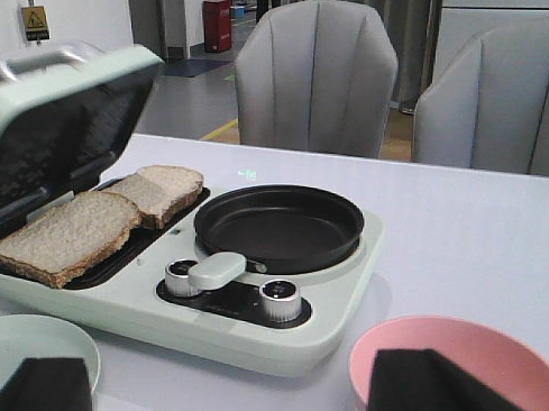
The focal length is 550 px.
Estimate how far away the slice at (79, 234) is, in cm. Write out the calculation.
Actual size ≈ 13.4 cm
Edges: (15, 272), (132, 203)
Size in pixels = sqrt((132 - 15)^2 + (272 - 203)^2) = 136 px
Depth = focal length * actual size / size in pixels = 550 * 13.4 / 136 = 54.2 cm
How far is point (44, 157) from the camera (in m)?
0.508
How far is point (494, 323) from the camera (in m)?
0.501
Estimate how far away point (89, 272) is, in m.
0.496
